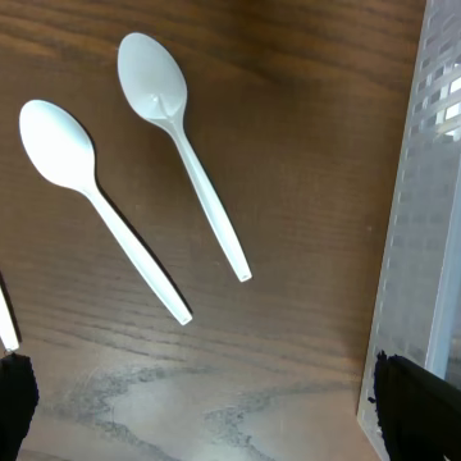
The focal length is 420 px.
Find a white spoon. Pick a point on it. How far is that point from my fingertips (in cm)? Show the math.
Where the fingertips would meet: at (196, 378), depth: about 9.5 cm
White spoon: at (56, 140), depth: about 25.6 cm
Ahead = object depth - fingertip depth = 25.6 - 9.5 = 16.1 cm
Right of the fingertips: about -8.8 cm
Down from the fingertips: about -9.0 cm
Straight-line distance = sqrt(ahead^2 + right^2 + down^2) = sqrt(16.1^2 + (-8.8)^2 + (-9.0)^2) = 20.4 cm
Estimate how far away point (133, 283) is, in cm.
26.1
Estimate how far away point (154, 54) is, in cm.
25.7
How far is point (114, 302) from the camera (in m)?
0.261
